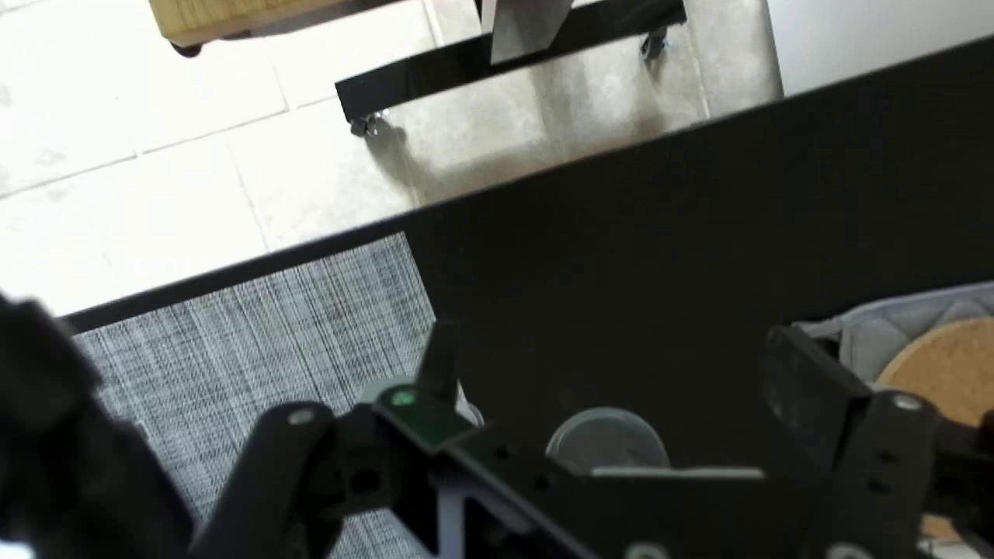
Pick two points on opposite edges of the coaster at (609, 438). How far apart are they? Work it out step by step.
Actual span ≈ 8.2 cm
Opposite edges: (548, 443), (658, 435)
Span in pixels = sqrt((658 - 548)^2 + (443 - 435)^2) = 110 px
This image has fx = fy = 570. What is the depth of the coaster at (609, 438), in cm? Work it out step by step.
Distance from the camera = focal length * actual span / span in pixels = 570 * 8.2 / 110 = 42.5 cm
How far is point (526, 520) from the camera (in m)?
0.078
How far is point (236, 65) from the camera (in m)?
1.085
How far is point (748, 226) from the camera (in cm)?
42.2
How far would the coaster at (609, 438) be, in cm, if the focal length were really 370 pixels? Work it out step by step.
Distance from the camera = focal length * actual span / span in pixels = 370 * 8.2 / 110 = 27.6 cm
